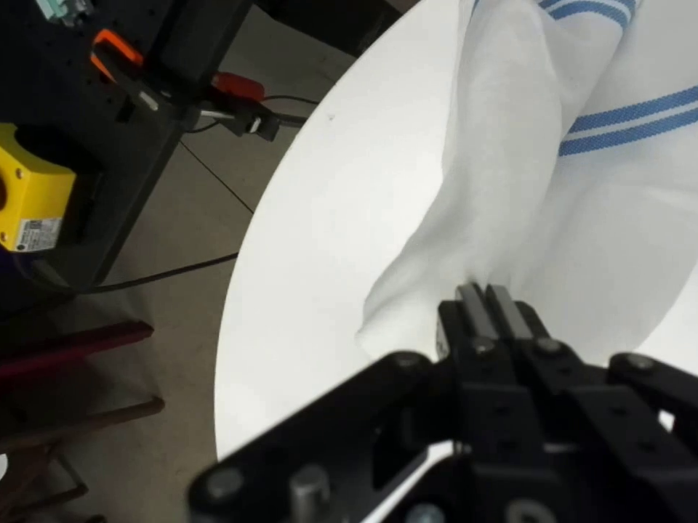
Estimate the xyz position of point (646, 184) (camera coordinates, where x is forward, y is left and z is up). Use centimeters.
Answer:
(32.3, -18.6, 4.8)

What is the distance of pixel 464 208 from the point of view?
178 millimetres

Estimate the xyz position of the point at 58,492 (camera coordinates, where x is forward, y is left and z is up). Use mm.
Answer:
(1880, 984, -788)

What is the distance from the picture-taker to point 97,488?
1810mm

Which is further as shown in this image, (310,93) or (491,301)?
(310,93)

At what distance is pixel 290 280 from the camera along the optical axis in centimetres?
50.0

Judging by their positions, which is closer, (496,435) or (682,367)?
(496,435)

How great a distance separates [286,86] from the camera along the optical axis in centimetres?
131.1

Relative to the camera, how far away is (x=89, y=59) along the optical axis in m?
0.444

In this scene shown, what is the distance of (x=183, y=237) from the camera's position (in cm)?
151.8

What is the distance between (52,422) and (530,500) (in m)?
2.105

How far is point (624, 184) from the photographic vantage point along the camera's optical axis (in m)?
0.323

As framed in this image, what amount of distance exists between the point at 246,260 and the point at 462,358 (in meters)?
0.415

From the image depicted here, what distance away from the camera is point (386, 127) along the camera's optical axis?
43.5 cm

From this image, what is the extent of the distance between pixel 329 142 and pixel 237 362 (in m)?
0.237

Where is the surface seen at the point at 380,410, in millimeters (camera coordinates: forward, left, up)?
(104, -6, -29)

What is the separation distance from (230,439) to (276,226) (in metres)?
0.230

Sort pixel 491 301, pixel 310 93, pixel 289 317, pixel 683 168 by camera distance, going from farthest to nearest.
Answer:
pixel 310 93 → pixel 289 317 → pixel 683 168 → pixel 491 301

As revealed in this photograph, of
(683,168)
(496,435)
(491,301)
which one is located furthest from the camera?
(683,168)

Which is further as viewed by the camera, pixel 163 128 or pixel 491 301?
pixel 163 128

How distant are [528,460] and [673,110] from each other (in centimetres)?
31.6

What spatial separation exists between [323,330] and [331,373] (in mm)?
41

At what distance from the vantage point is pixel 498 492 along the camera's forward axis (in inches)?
2.94
